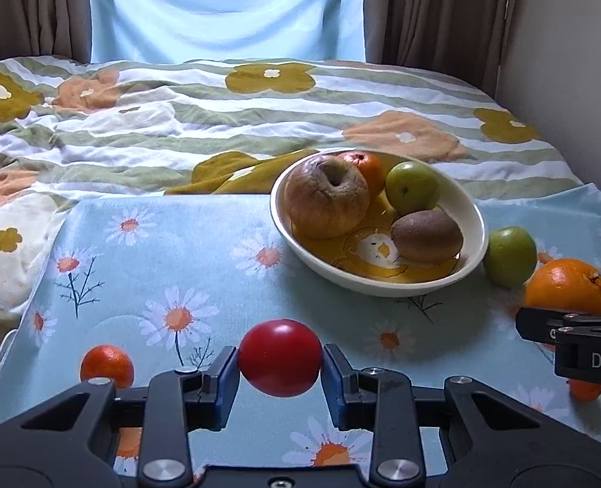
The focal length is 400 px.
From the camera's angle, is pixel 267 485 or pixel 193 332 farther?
pixel 193 332

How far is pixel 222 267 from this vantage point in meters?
0.334

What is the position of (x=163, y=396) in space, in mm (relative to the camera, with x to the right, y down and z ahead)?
(-33, 36, 86)

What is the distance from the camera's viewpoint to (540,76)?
1108 millimetres

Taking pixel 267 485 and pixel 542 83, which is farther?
pixel 542 83

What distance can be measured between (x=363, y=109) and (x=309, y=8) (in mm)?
730

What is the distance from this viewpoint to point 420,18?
130.1 centimetres

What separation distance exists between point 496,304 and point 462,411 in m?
0.273

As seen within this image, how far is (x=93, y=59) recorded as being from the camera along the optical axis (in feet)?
4.670

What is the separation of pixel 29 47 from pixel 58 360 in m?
1.540

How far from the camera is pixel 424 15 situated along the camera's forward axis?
1289 millimetres

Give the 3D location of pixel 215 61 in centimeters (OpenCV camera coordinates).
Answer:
(-27.7, -61.2, 120.9)

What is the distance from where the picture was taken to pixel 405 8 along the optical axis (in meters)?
1.290

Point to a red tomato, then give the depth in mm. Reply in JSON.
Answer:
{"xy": [280, 357], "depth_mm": 135}

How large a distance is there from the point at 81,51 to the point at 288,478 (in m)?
1.777

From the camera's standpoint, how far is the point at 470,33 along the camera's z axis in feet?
4.339

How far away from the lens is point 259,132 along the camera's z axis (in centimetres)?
89.5
